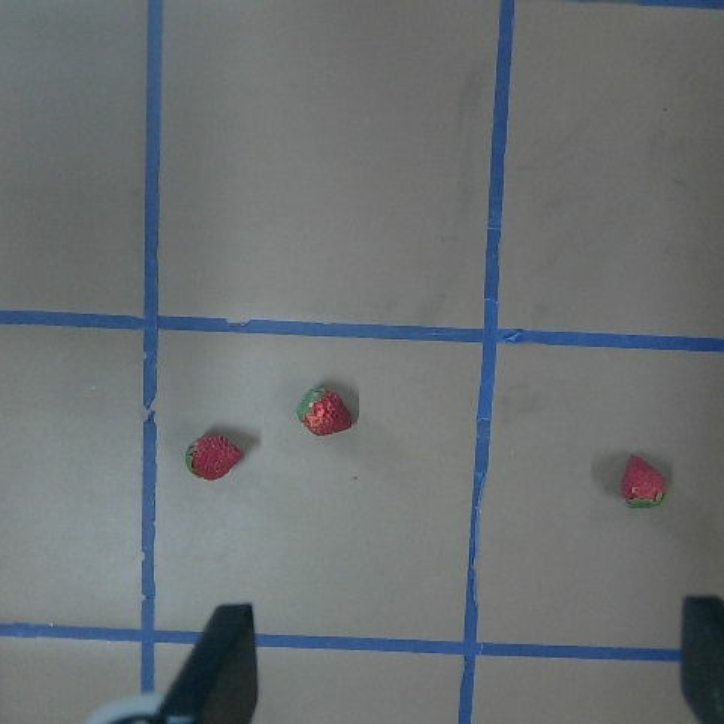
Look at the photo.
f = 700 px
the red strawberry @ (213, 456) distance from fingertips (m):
0.356
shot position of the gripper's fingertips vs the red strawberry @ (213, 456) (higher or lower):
lower
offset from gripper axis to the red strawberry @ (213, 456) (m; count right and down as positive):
(-0.152, 0.039)
